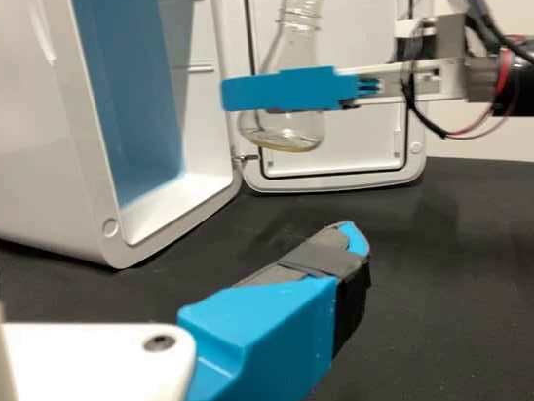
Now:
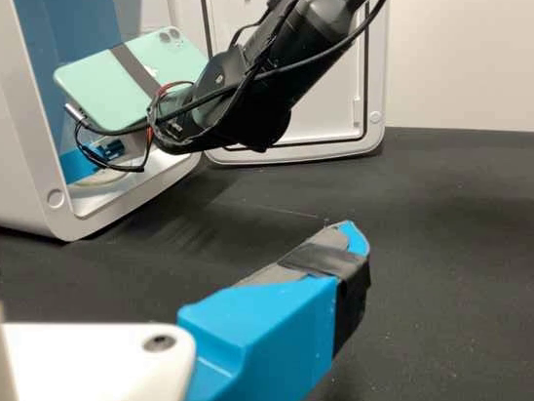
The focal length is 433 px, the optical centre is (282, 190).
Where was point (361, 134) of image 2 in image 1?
[401, 164]
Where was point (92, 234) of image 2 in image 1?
[140, 262]
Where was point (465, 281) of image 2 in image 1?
[518, 325]
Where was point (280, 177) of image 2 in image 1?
[319, 206]
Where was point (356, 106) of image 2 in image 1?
[396, 137]
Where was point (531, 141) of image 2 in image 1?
out of view
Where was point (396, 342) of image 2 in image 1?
[449, 389]
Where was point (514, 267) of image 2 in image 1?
out of view
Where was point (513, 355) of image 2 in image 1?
out of view
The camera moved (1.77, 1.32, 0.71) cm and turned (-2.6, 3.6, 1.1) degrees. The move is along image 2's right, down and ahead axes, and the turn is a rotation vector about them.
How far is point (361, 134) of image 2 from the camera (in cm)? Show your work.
In image 1: (401, 164)
Lens distortion: small
Without the rotation = (401, 164) rotated by (2.6, -3.6, -1.1) degrees = (372, 143)
Parallax in x = 372 - 361 = 11 px
Pixels from centre = 372 - 282 = 90 px
Depth = (focal length × move right - pixels from centre × move ahead) / parallax = (433 × 1.77 - 90 × 0.71) / 11 = (766.41 - 63.9) / 11 = 702.51 / 11 = 63.9 cm
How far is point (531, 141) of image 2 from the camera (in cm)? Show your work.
In image 1: out of view, so can't triangulate
Estimated depth ≈ 65.8 cm
